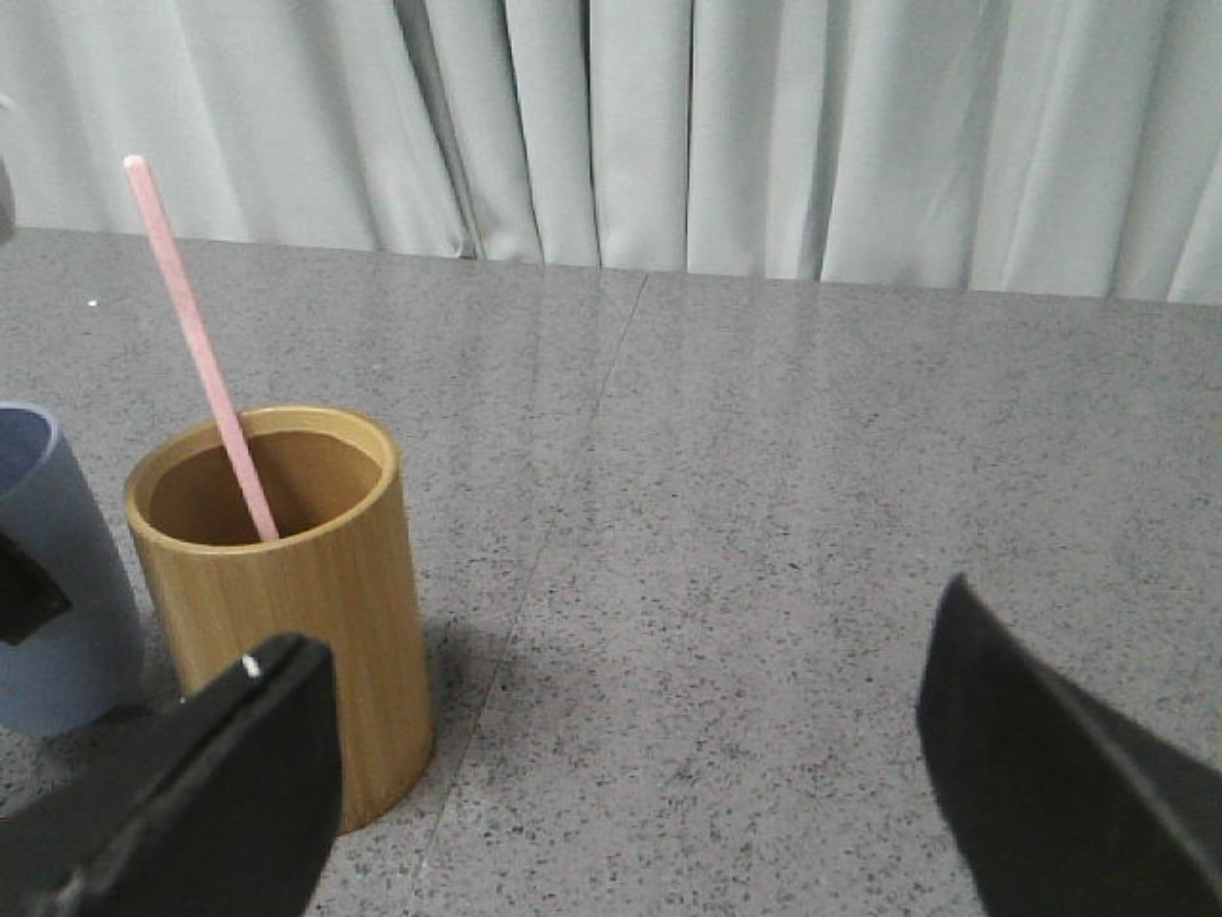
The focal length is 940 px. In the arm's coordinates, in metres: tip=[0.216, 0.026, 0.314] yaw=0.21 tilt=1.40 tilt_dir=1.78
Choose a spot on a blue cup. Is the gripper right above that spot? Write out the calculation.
Blue cup: pixel (69, 625)
Spot straight below the gripper: below the picture
Error right in the picture: about -0.190 m
Error up in the picture: about 0.160 m
Picture right, in the arm's axes = (cos(yaw), sin(yaw)) = (cos(0.21), sin(0.21)) = (0.978, 0.208)
Picture up, in the arm's axes = (-sin(yaw), cos(yaw)) = (-0.208, 0.978)
Move = error right * picture right + error up * picture up = -0.190 * (0.978, 0.208) + 0.160 * (-0.208, 0.978) = (-0.219, 0.117) m
Target = tip + move = (0.216, 0.026) + (-0.219, 0.117) = (-0.003, 0.143) m
Length of the move = sqrt((-0.219)^2 + 0.117^2) = 0.248 m
Lined up (within 0.02 m)? 0.248 >= 0.02, so no
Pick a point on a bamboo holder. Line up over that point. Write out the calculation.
Bamboo holder: pixel (337, 581)
Spot straight below the gripper: below the picture
Error right in the picture: about -0.087 m
Error up in the picture: about 0.136 m
Picture right, in the arm's axes = (cos(yaw), sin(yaw)) = (cos(0.21), sin(0.21)) = (0.978, 0.208)
Picture up, in the arm's axes = (-sin(yaw), cos(yaw)) = (-0.208, 0.978)
Move = error right * picture right + error up * picture up = -0.087 * (0.978, 0.208) + 0.136 * (-0.208, 0.978) = (-0.113, 0.115) m
Target = tip + move = (0.216, 0.026) + (-0.113, 0.115) = (0.103, 0.141) m
Length of the move = sqrt((-0.113)^2 + 0.115^2) = 0.161 m
Lined up before the move (within 0.02 m)? 0.161 >= 0.02, so no
